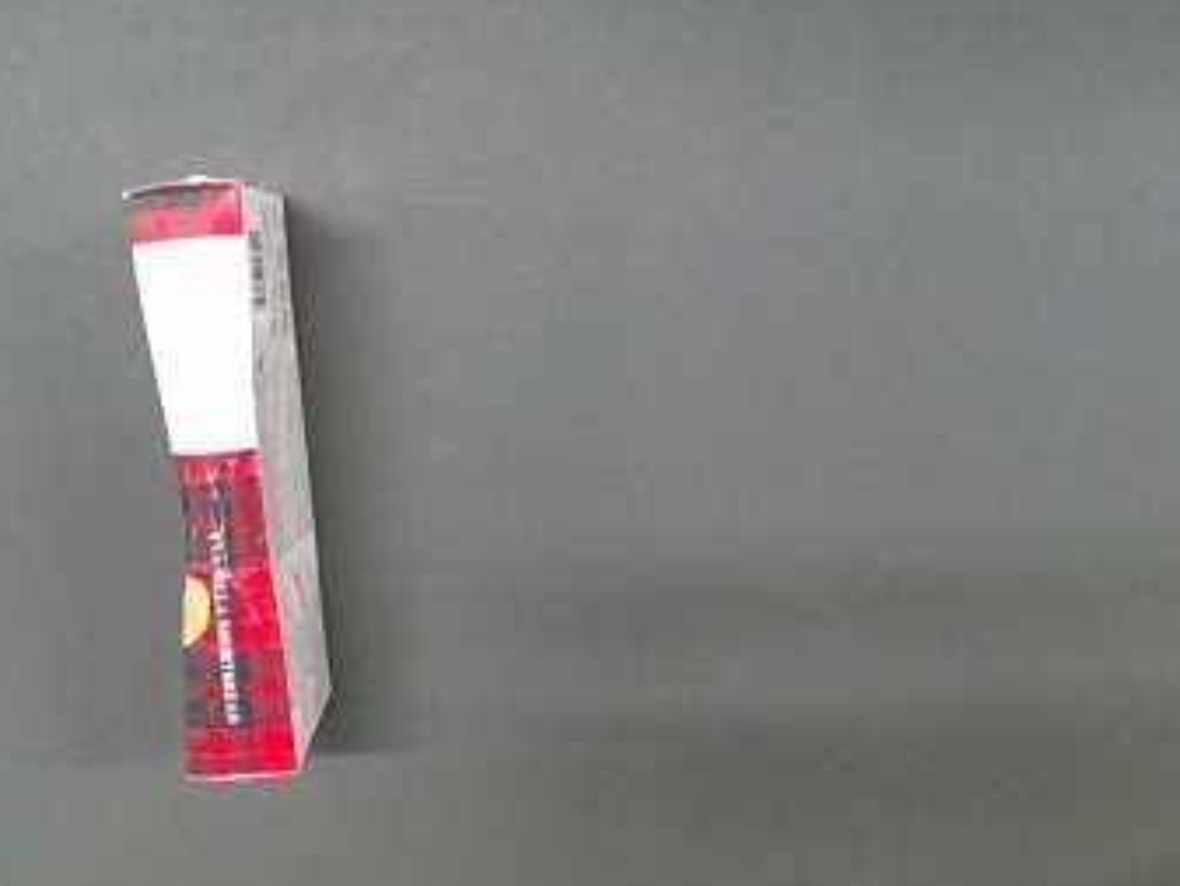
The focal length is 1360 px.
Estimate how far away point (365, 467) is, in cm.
53.4
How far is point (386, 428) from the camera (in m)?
0.531
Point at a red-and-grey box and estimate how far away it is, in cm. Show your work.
Pixel: (232, 481)
Opposite edges: (201, 176), (261, 775)
Apparent size = √((261 − 201)² + (775 − 176)²) = 602 px
Actual size ≈ 21.8 cm
Distance = focal length × actual size / apparent size = 1360 × 21.8 / 602 = 49.2 cm
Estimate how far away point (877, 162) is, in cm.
51.3
